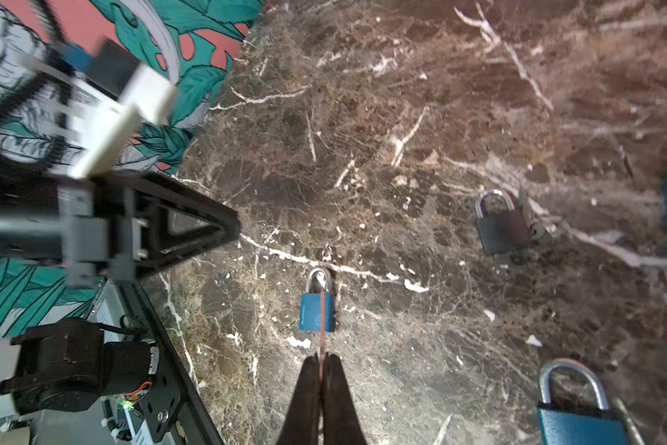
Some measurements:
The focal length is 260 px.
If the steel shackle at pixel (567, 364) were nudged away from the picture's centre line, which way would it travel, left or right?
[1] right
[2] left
1
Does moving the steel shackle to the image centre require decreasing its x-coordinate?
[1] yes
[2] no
1
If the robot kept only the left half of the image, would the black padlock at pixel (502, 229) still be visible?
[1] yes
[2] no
2
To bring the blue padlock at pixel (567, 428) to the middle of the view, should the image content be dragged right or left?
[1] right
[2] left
2
